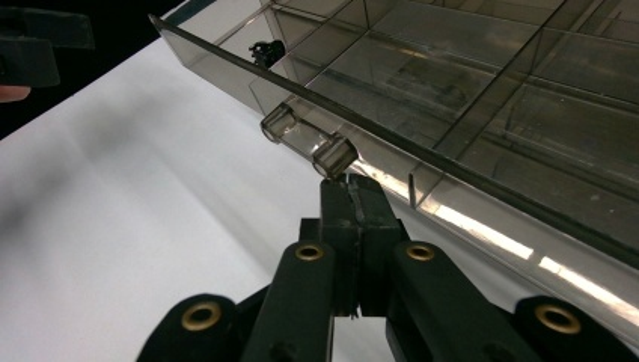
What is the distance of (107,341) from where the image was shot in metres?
0.171

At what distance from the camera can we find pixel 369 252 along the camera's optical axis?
0.239ft

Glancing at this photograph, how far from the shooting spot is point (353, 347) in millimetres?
140

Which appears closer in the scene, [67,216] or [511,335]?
[511,335]

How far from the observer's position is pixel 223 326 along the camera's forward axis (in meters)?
0.054

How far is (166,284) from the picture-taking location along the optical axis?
0.183 m

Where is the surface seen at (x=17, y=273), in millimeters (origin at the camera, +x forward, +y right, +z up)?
(217, -201, -62)

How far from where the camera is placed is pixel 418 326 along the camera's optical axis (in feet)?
0.184

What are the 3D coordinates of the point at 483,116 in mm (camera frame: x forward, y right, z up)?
(183, 92, 36)

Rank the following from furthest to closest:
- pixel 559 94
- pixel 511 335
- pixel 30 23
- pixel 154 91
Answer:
1. pixel 154 91
2. pixel 30 23
3. pixel 559 94
4. pixel 511 335

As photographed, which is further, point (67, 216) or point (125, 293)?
point (67, 216)

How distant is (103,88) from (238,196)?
9.69 inches

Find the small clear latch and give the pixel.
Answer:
(311, 141)

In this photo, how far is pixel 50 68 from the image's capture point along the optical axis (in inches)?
6.70

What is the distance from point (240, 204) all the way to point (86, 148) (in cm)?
17.9

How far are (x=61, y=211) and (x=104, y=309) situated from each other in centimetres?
10.5

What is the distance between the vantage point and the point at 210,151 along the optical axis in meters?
0.238

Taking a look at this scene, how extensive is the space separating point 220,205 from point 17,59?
12.3 centimetres
